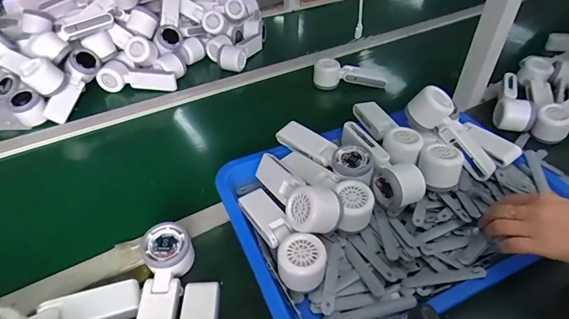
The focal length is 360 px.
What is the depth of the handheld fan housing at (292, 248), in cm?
46.4
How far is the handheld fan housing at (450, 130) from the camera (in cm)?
56.6
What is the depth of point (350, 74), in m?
0.796
